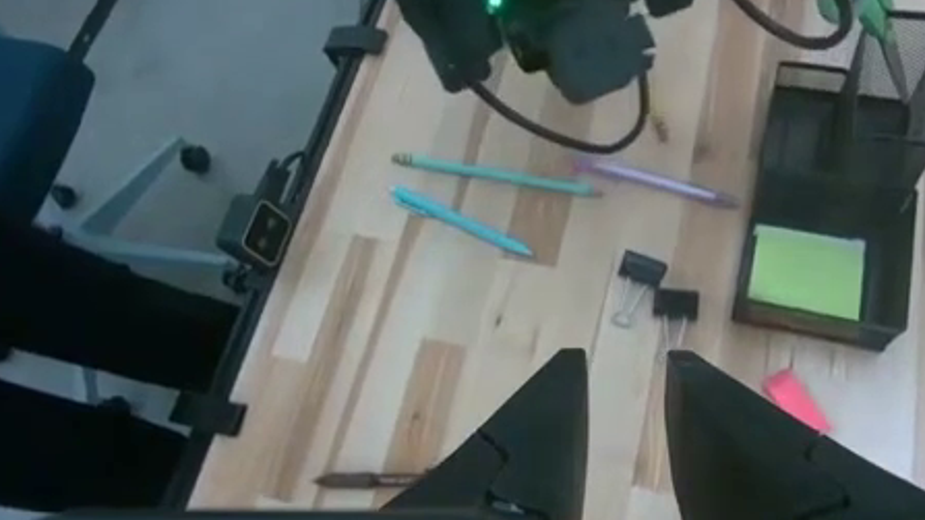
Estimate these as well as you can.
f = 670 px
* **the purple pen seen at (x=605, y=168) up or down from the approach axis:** down
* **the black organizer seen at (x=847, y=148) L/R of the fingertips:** right
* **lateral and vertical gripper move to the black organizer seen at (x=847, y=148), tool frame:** right by 0.195 m, down by 0.038 m
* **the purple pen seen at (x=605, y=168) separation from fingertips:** 0.449 m
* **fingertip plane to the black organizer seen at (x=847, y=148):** 0.382 m
